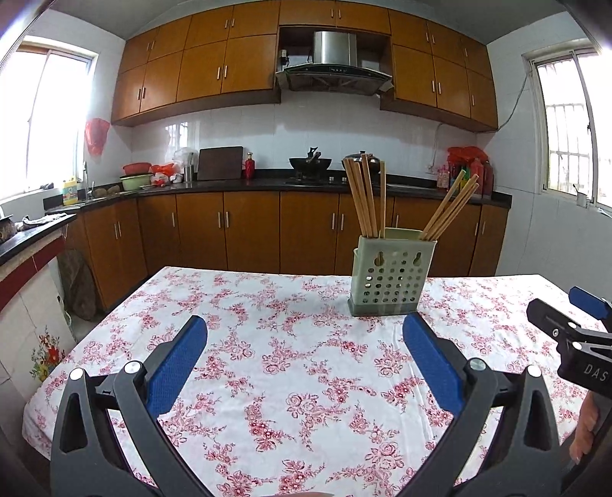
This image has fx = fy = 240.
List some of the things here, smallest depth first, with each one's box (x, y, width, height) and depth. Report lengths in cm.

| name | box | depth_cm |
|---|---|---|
| range hood | [276, 31, 117, 65] | 127.2 |
| wooden cabinet | [176, 41, 50, 61] | 130.5 |
| wooden cabinet | [221, 35, 55, 58] | 131.0 |
| wooden cabinet | [393, 45, 44, 62] | 132.8 |
| wooden cabinet | [433, 56, 37, 61] | 135.2 |
| wooden cabinet | [469, 205, 39, 72] | 148.4 |
| wooden cabinet | [176, 192, 52, 78] | 149.1 |
| wooden cabinet | [223, 192, 57, 81] | 150.3 |
| wooden cabinet | [280, 192, 59, 83] | 151.0 |
| wooden cabinet | [138, 194, 43, 81] | 152.1 |
| red bottle | [245, 152, 10, 27] | 184.5 |

